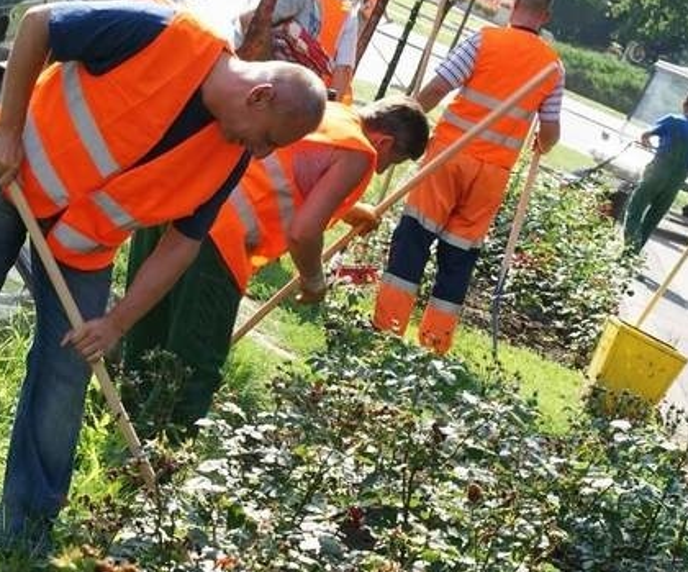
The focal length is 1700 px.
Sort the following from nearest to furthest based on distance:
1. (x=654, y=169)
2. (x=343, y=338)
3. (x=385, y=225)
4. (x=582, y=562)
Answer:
(x=582, y=562)
(x=343, y=338)
(x=385, y=225)
(x=654, y=169)

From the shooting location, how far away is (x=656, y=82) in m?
27.8

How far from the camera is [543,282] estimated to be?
12544 mm

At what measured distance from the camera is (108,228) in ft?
14.6

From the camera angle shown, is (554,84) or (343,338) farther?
(554,84)

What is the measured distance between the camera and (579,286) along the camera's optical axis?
41.4 ft

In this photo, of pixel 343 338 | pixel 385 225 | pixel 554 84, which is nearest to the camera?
pixel 343 338

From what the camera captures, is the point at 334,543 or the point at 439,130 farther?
the point at 439,130

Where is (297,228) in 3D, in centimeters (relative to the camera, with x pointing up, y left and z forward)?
(19, 16, 565)

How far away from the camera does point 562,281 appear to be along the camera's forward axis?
491 inches

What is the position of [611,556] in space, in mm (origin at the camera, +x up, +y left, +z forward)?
(-903, -894, 5691)

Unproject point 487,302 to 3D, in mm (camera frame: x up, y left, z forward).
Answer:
(-119, -1035, 12314)

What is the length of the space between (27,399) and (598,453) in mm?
2873

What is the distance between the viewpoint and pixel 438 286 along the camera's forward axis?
890 centimetres

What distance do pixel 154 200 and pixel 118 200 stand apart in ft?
0.31

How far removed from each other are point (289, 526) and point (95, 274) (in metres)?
0.89

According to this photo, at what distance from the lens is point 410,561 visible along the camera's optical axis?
4.73 meters

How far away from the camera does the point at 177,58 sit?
168 inches

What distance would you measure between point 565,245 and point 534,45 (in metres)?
4.56

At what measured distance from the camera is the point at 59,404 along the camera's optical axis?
4532 mm

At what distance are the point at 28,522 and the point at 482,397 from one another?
7.10 ft

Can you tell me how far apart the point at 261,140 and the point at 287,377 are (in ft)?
5.82

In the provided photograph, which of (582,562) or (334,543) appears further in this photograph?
(582,562)
